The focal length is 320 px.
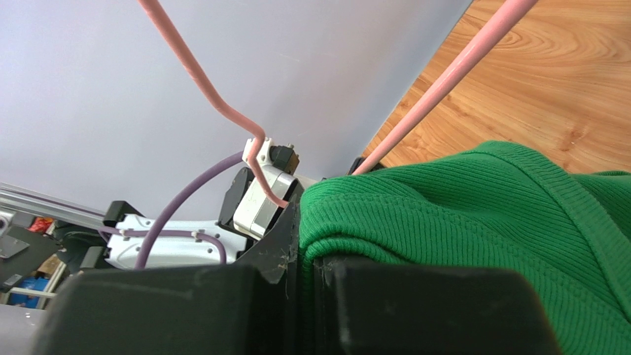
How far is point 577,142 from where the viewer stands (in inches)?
13.42

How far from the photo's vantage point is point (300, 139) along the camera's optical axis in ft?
2.379

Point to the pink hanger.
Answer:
(437,87)

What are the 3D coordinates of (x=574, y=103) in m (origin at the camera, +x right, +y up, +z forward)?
(0.299, 0.082, 0.357)

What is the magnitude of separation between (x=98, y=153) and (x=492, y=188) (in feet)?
2.491

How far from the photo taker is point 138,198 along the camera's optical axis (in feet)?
2.421

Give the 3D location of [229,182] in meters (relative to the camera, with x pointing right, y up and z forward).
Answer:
(-0.192, -0.015, 0.747)

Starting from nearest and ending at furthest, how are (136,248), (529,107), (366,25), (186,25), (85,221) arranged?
(136,248)
(529,107)
(186,25)
(366,25)
(85,221)

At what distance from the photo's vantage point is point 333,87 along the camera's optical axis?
673 mm

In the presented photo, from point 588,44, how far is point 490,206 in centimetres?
40.9

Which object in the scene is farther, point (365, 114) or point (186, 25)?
point (365, 114)

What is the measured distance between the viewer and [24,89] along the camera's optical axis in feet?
1.914

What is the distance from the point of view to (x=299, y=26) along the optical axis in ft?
1.978

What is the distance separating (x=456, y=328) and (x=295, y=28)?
64.6 centimetres

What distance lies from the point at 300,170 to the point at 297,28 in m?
0.315

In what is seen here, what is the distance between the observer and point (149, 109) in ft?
2.079

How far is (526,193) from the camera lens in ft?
0.330

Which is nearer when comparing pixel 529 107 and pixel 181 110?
pixel 529 107
